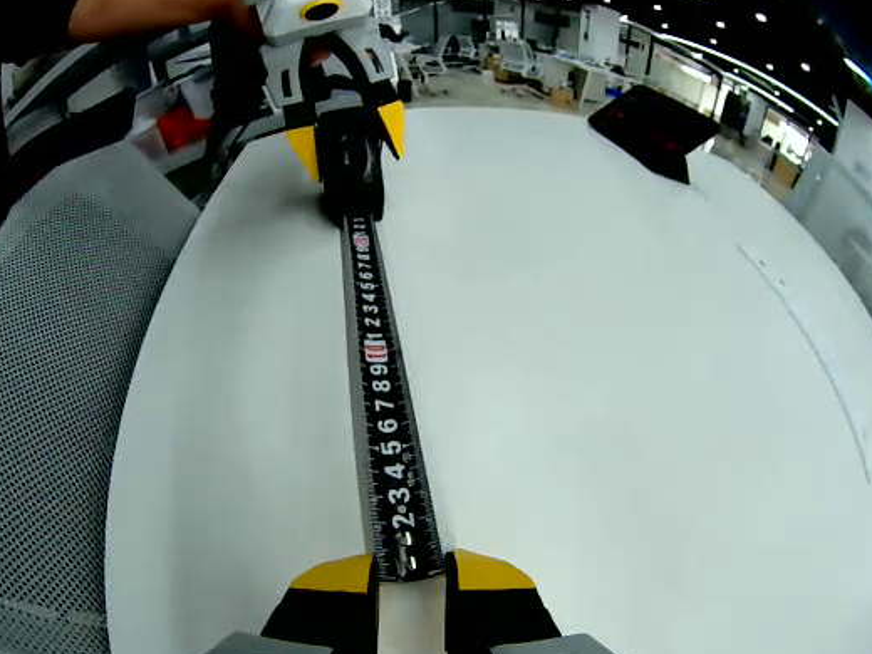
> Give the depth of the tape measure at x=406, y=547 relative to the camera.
113 millimetres
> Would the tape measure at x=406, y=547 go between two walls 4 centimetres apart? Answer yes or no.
yes
